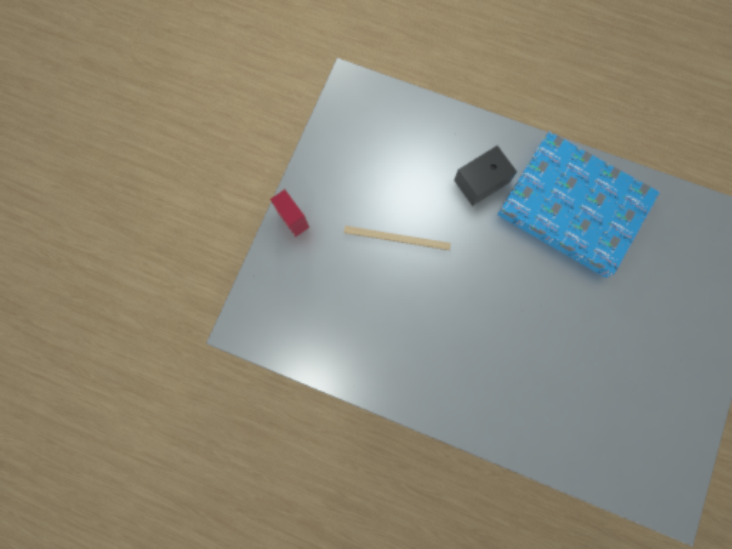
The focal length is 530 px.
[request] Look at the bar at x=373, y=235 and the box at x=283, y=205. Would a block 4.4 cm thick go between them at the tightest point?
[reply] Yep.
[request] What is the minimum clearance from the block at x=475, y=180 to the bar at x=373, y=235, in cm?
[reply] 9.4
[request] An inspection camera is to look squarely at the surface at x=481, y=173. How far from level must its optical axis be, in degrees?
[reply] 90
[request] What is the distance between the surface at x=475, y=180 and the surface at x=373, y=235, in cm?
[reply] 23.1
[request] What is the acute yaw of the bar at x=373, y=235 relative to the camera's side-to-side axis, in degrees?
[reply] 10
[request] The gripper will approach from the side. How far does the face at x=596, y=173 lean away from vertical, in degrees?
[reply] 90
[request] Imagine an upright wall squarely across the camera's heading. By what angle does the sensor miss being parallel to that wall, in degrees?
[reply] 78
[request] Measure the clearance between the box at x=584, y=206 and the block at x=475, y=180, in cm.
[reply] 1.1
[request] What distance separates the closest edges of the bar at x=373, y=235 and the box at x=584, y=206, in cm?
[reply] 11.6
